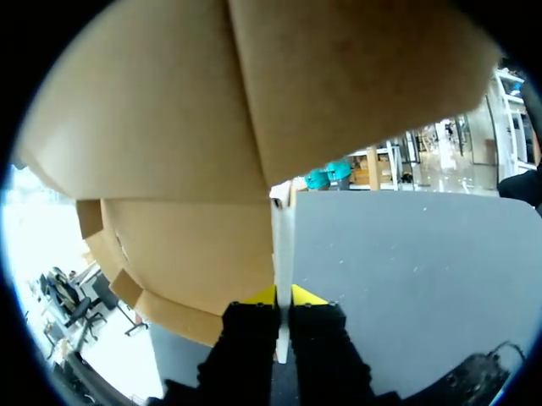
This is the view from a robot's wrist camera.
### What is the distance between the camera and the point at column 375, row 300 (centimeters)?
17.8 cm

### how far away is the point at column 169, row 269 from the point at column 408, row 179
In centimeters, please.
274.9 cm

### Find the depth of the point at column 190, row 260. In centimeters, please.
11.9 cm

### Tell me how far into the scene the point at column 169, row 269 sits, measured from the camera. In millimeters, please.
130 mm

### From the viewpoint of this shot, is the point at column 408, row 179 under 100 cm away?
no

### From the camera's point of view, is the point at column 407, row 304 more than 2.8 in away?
yes

